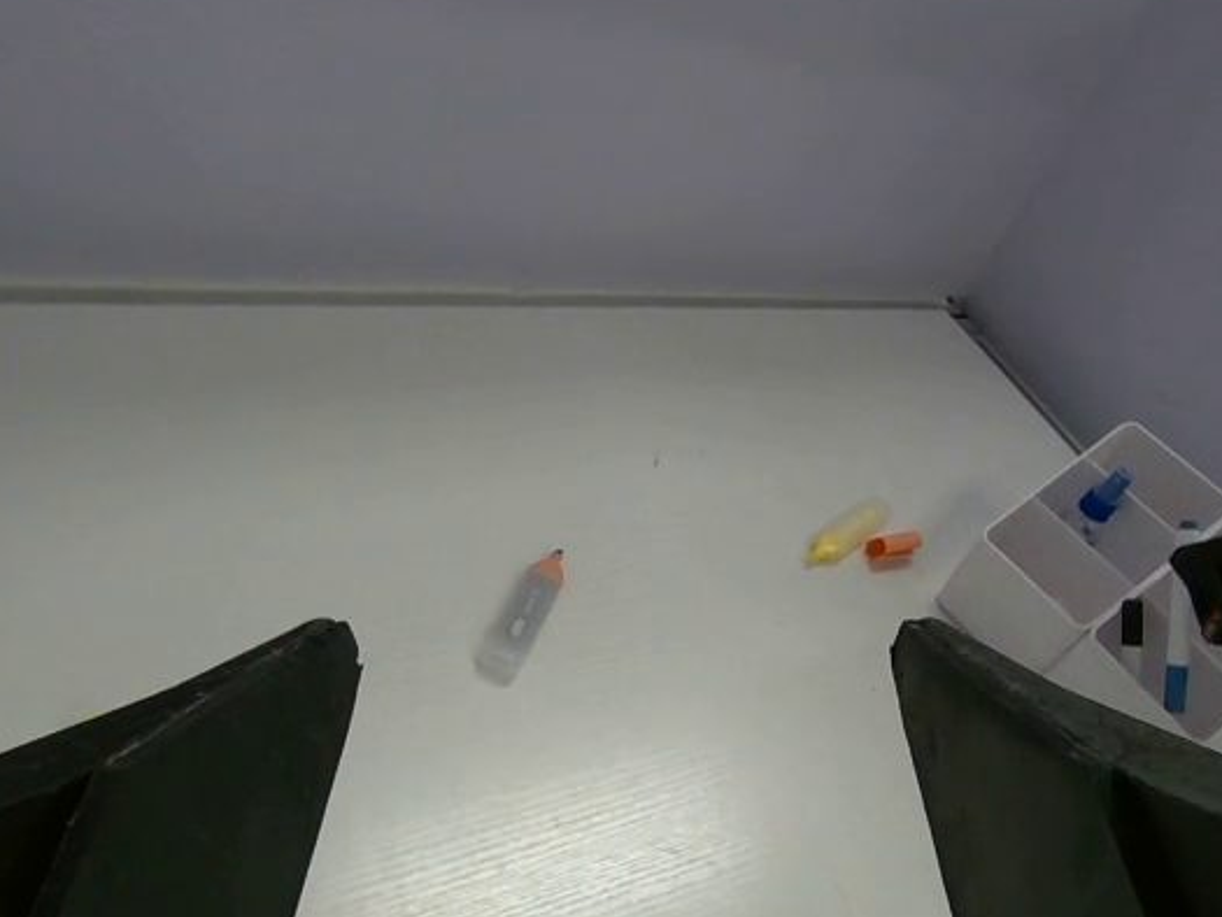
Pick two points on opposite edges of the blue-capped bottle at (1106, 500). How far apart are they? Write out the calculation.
Real size ~ 5.2 cm
Edge pixels: (1076, 531), (1132, 475)
Size in the image = sqrt((1132 - 1076)**2 + (531 - 475)**2) = 79 px
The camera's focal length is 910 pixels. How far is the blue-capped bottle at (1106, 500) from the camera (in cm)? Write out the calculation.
Depth = focal length * real size / size in the image = 910 * 5.2 / 79 = 59.9 cm
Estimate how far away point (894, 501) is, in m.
0.735
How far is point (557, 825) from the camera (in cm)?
46.5
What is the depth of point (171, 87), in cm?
57.4
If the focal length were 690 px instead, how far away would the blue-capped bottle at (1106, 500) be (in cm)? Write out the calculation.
Depth = focal length * real size / size in the image = 690 * 5.2 / 79 = 45.4 cm
